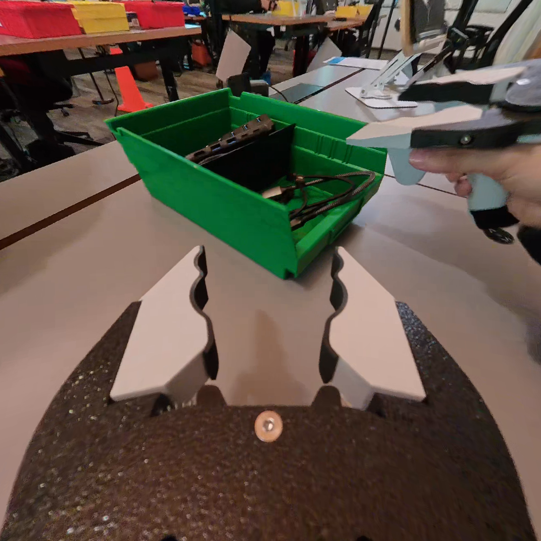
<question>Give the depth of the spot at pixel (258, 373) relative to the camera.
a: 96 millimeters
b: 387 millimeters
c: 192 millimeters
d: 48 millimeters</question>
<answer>c</answer>
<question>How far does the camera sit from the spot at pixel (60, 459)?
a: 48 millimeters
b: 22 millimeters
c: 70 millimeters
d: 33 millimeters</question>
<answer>a</answer>
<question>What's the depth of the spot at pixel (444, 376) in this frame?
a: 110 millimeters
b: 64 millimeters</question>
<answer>b</answer>
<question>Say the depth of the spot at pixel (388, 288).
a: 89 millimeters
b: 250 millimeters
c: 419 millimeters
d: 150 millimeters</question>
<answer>b</answer>
